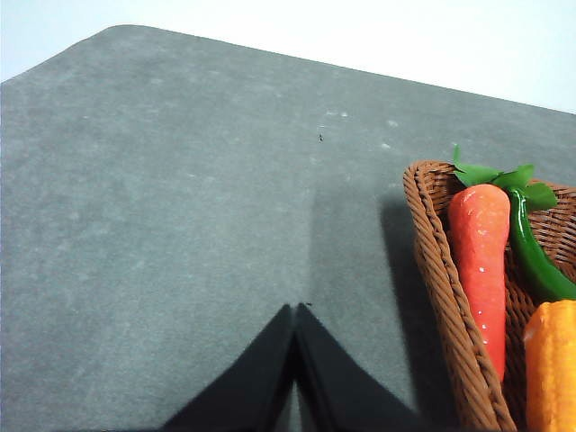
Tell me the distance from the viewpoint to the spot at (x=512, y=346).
0.259 m
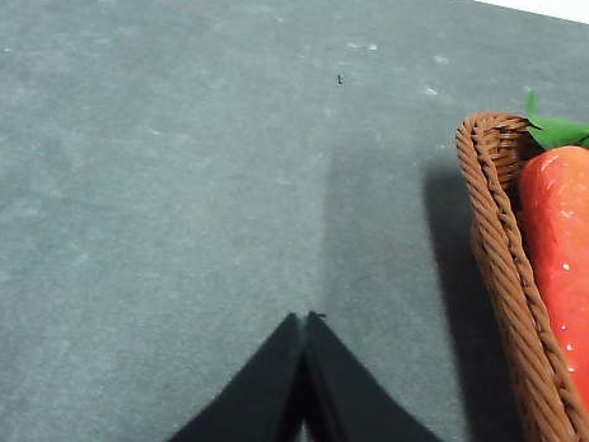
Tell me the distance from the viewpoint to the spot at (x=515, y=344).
0.201 m
